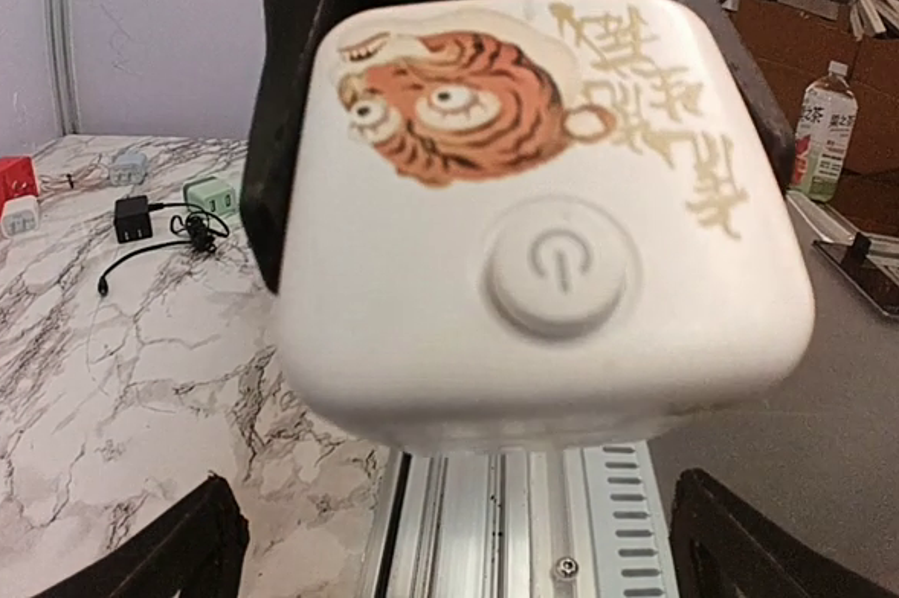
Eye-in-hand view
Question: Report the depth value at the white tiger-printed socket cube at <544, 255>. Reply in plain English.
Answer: Around 45 mm.

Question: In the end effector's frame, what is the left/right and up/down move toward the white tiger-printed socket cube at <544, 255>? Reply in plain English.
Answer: Approximately 7 mm to the right and 67 mm up.

